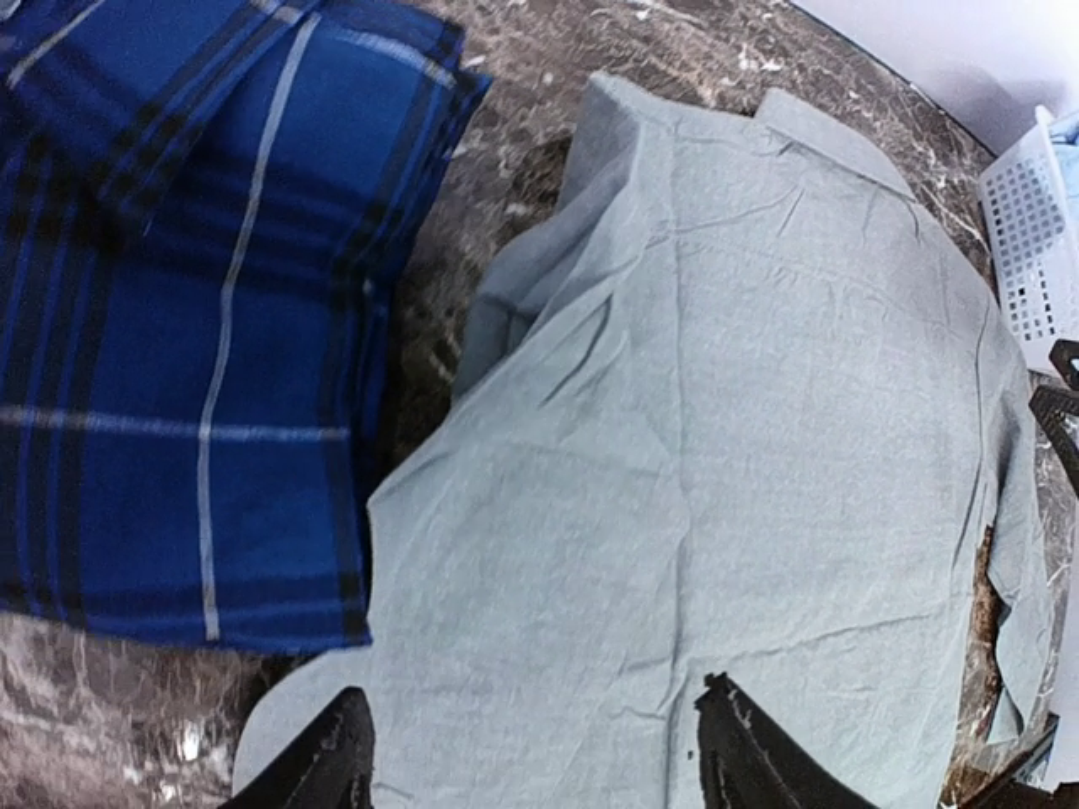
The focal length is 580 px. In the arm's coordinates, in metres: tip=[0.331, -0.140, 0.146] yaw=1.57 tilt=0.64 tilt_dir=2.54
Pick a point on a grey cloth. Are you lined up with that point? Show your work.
Grey cloth: at (732, 447)
Going straight down, the gripper lands at: (403, 577)
Error right in the picture ≈ 0.161 m
Error up in the picture ≈ 0.049 m
Picture right, in the arm's axes = (cos(yaw), sin(yaw)) = (cos(1.57), sin(1.57)) = (0.001, 1.000)
Picture up, in the arm's axes = (-sin(yaw), cos(yaw)) = (-1.000, 0.001)
Move = error right · picture right + error up · picture up = 0.161 · (0.001, 1.000) + 0.049 · (-1.000, 0.001) = (-0.049, 0.161) m
Target = tip + move = (0.331, -0.140) + (-0.049, 0.161) = (0.282, 0.021) m
Distance to move = √((-0.049)² + 0.161²) = 0.168 m
Lined up (within 0.02 m)? 0.168 ≥ 0.02, so no
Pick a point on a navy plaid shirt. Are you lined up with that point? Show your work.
Navy plaid shirt: at (223, 169)
Going straight down, the gripper lands at: (403, 577)
Error right in the picture ≈ -0.065 m
Error up in the picture ≈ 0.123 m
Picture right, in the arm's axes = (cos(yaw), sin(yaw)) = (cos(1.57), sin(1.57)) = (0.001, 1.000)
Picture up, in the arm's axes = (-sin(yaw), cos(yaw)) = (-1.000, 0.001)
Move = error right · picture right + error up · picture up = -0.065 · (0.001, 1.000) + 0.123 · (-1.000, 0.001) = (-0.123, -0.065) m
Target = tip + move = (0.331, -0.140) + (-0.123, -0.065) = (0.208, -0.205) m
Distance to move = √((-0.123)² + (-0.065)²) = 0.139 m
Lined up (within 0.02 m)? 0.139 ≥ 0.02, so no
